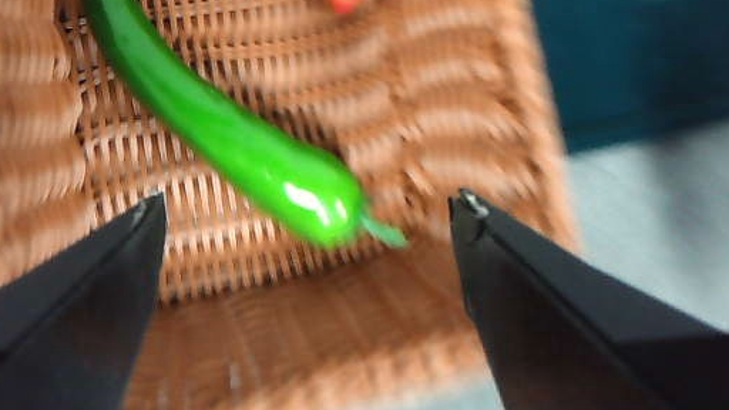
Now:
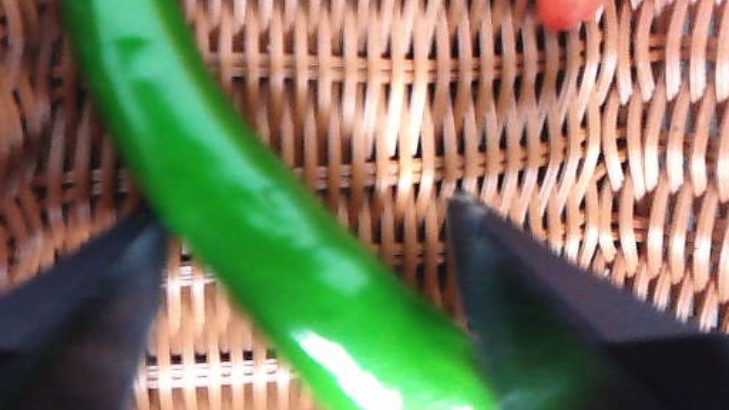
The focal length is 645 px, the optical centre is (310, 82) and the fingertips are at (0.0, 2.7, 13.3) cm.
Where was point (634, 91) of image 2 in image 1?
[396, 43]
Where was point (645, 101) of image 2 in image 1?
[402, 47]
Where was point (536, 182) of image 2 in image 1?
[359, 101]
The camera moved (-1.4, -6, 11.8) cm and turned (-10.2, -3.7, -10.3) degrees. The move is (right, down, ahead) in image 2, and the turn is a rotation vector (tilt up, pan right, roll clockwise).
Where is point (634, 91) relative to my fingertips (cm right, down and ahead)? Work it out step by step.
Match in image 1: (396, 43)
Lens distortion: small
Without the rotation = (396, 43) rotated by (10.2, 3.7, 10.3) degrees = (458, -55)
Parallax in x = 458 − 634 = -176 px
Pixels from centre = 458 − 310 = 148 px
Depth = (focal length × move right − pixels from centre × move ahead) ÷ parallax = (645 × (-1.4) − 148 × 11.8) ÷ (-176) = (-903 − 1746.4) ÷ (-176) = -2649.4 ÷ (-176) = 15.1 cm
Right of the camera = (x − centre x) × depth ÷ focal length = (634 − 310) × 15.1 ÷ 645 = 7.6 cm
Down from the camera = (y − centre y) × depth ÷ focal length = (91 − 82) × 15.1 ÷ 645 = 0.2 cm
From the fingertips = (right, down, depth) − fingertips = (7.6, 0.2, 15.1) − (0.0, 2.7, 13.3) = (7.6, -2.5, 1.8) cm
Between the fingers? no
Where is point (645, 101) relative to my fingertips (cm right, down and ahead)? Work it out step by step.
Match in image 1: (402, 47)
Lens distortion: small
Without the rotation = (402, 47) rotated by (10.2, 3.7, 10.3) degrees = (463, -49)
Parallax in x = 463 − 645 = -182 px
Pixels from centre = 463 − 310 = 153 px
Depth = (focal length × move right − pixels from centre × move ahead) ÷ parallax = (645 × (-1.4) − 153 × 11.8) ÷ (-182) = (-903 − 1805.4) ÷ (-182) = -2708.4 ÷ (-182) = 14.9 cm
Right of the camera = (x − centre x) × depth ÷ focal length = (645 − 310) × 14.9 ÷ 645 = 7.7 cm
Down from the camera = (y − centre y) × depth ÷ focal length = (101 − 82) × 14.9 ÷ 645 = 0.4 cm
From the fingertips = (right, down, depth) − fingertips = (7.7, 0.4, 14.9) − (0.0, 2.7, 13.3) = (7.7, -2.3, 1.6) cm
Between the fingers? no
